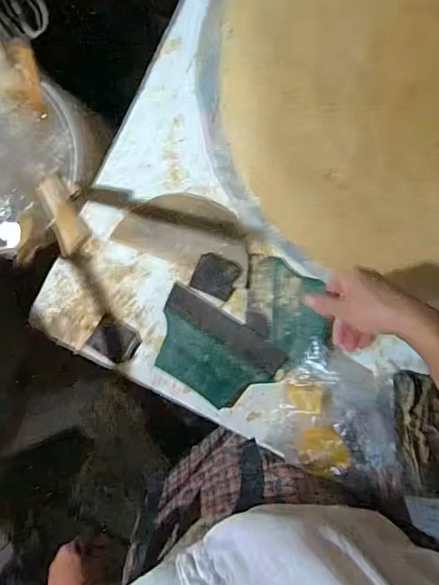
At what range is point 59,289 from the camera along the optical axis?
26.05 inches

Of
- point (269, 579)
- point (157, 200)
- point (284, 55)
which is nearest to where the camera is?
point (269, 579)

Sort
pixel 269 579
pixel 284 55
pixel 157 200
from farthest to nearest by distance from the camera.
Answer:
1. pixel 157 200
2. pixel 284 55
3. pixel 269 579

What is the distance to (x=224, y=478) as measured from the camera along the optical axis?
0.683 m

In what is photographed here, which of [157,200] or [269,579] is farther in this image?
[157,200]

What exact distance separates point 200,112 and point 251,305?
0.294 metres

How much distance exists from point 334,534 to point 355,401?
0.350 meters

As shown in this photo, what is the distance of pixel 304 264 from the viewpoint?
24.29 inches

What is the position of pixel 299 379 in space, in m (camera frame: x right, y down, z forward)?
(0.117, 0.126, 0.648)

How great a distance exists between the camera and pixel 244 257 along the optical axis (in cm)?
64.6

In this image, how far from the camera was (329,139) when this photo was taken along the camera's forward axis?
0.582 metres

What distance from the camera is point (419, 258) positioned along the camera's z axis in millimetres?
598

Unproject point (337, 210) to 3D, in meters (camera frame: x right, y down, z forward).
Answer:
(0.161, -0.112, 0.593)

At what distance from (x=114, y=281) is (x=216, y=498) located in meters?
0.349

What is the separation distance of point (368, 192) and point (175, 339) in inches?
13.76

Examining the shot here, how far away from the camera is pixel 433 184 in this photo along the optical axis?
0.595 meters

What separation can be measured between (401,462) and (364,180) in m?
0.398

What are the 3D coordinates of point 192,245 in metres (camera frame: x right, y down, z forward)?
(-0.041, -0.070, 0.651)

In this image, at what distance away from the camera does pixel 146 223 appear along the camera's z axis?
25.56 inches

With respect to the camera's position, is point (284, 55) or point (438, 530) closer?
point (284, 55)

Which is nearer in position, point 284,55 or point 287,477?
point 284,55

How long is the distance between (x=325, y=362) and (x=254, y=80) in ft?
1.326

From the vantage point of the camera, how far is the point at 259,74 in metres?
0.568
